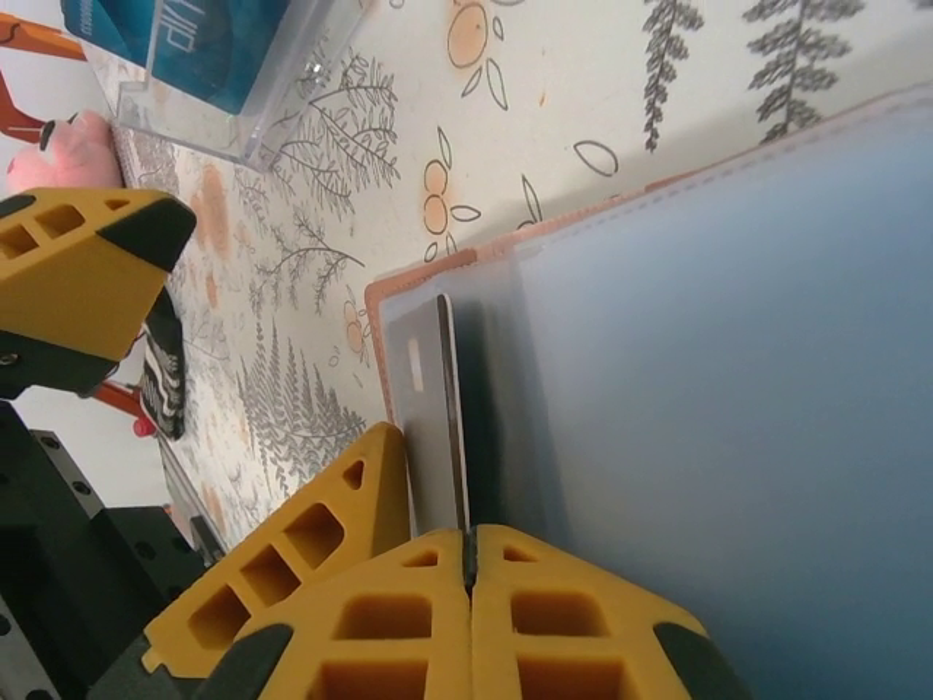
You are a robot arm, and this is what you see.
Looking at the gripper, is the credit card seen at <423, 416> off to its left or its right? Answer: Left
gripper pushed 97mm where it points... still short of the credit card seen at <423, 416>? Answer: No
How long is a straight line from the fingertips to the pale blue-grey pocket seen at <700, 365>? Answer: 47mm
